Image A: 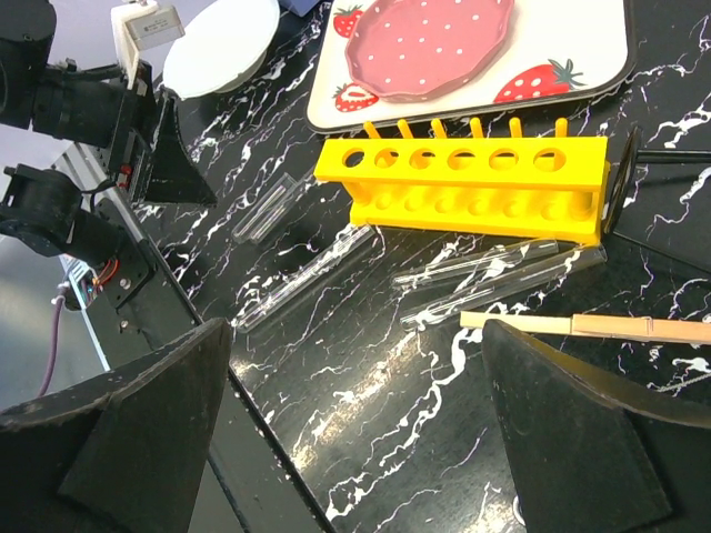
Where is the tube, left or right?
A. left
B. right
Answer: B
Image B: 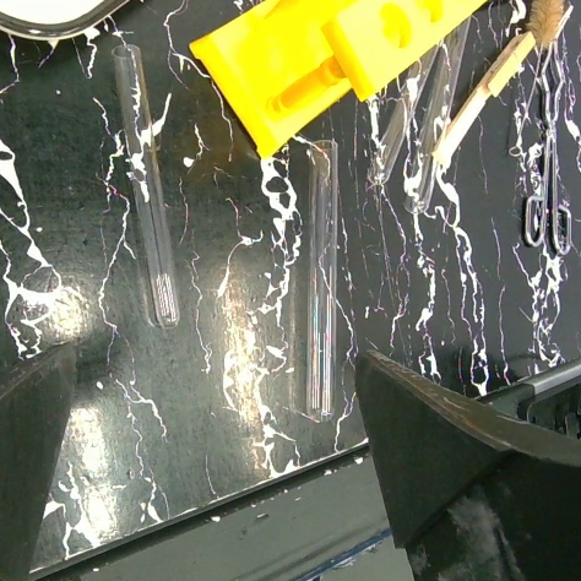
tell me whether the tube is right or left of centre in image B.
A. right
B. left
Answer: B
